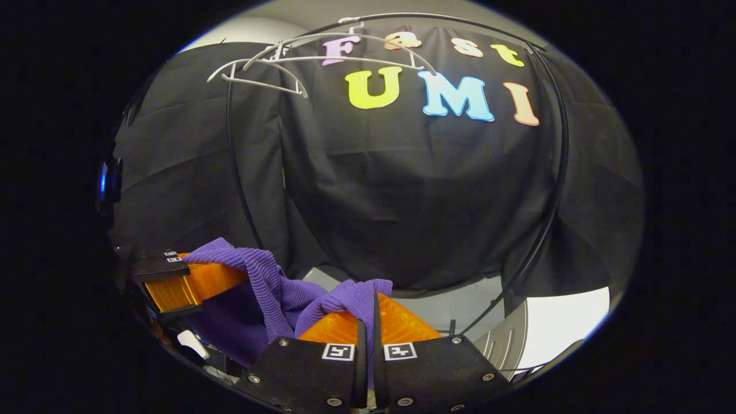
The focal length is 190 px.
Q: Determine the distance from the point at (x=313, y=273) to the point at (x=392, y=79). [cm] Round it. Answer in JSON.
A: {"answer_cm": 137}
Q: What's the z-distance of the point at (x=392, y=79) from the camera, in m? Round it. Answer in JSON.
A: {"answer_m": 0.67}
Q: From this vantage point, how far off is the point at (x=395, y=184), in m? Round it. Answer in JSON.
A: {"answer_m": 0.77}
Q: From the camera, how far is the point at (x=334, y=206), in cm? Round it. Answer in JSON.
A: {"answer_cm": 84}
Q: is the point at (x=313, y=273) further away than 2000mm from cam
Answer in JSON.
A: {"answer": false}
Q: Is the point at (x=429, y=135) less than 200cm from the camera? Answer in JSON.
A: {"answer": true}
